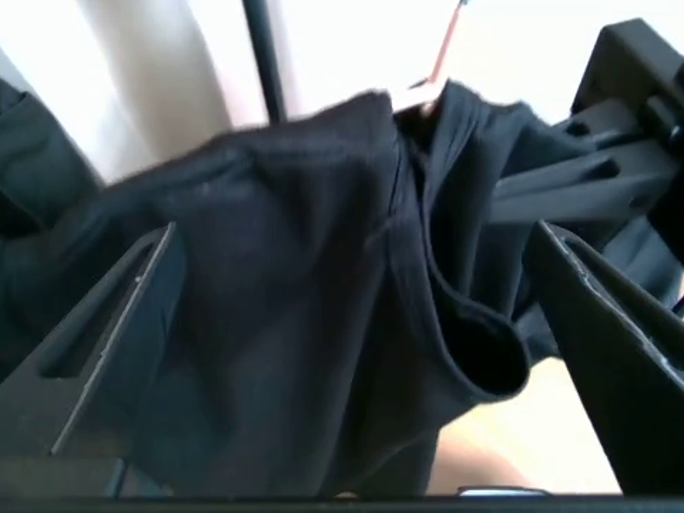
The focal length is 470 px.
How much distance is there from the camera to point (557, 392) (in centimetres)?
127.4

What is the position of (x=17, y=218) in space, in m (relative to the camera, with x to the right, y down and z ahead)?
(-0.265, -0.031, 0.366)

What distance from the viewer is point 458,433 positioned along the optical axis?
1218 millimetres

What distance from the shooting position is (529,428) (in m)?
1.226

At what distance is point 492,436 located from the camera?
1216mm

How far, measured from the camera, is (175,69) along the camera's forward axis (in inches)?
20.79

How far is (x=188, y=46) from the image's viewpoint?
52.3 centimetres

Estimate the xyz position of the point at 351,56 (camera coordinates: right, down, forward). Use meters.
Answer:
(0.014, -0.314, 0.726)

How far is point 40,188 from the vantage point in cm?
39.4

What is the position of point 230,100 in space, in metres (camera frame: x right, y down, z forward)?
(-0.150, -0.209, 0.612)

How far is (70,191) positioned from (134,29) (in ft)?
0.602

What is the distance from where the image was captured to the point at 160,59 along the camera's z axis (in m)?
0.506

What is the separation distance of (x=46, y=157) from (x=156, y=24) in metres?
0.187

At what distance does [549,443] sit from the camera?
120.5 centimetres
